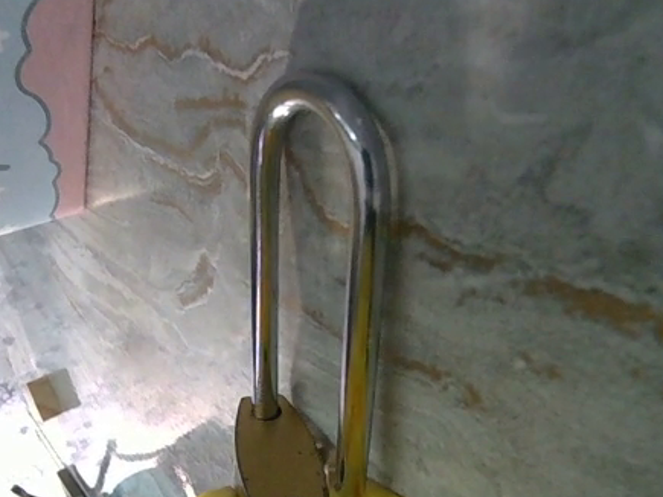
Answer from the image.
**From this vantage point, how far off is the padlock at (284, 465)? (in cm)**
Approximately 8.7 cm.

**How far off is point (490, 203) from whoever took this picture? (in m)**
0.055 m.

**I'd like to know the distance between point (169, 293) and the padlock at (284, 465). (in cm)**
I'd say 5.9 cm.

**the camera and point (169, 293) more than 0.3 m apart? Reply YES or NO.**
NO

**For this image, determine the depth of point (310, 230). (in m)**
Roughly 0.080 m from the viewpoint.

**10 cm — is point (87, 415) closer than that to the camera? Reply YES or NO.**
NO

